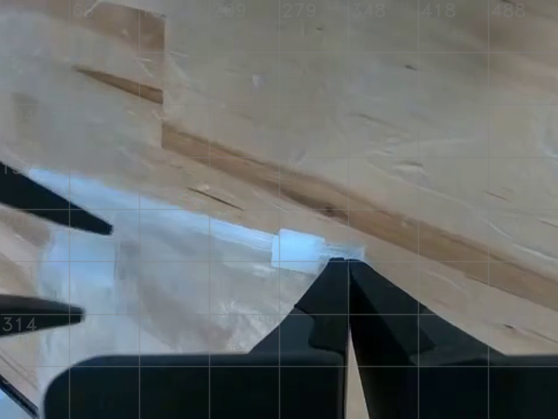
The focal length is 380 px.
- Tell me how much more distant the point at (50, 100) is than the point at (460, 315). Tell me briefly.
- Around 66 mm deeper.
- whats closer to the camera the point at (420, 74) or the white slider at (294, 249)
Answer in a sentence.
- The point at (420, 74) is nearer.
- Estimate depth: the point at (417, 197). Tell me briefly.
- Depth: 92 mm.
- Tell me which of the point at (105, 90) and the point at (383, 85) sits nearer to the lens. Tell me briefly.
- The point at (383, 85), by the look of it.
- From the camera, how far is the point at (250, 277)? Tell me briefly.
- 131 mm from the camera.
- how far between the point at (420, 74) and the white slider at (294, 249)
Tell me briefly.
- About 62 mm.
